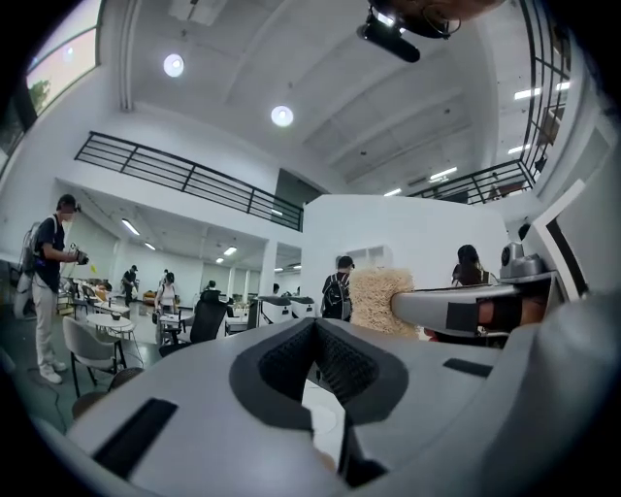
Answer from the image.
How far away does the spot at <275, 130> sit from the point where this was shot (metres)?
3.861 metres
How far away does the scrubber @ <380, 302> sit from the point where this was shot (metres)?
0.133 metres
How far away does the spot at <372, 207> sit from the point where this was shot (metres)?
2.535 metres
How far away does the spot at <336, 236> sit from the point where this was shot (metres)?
3.038 metres
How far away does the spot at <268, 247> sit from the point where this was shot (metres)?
3.283 metres
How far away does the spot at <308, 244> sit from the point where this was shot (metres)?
3.719 metres
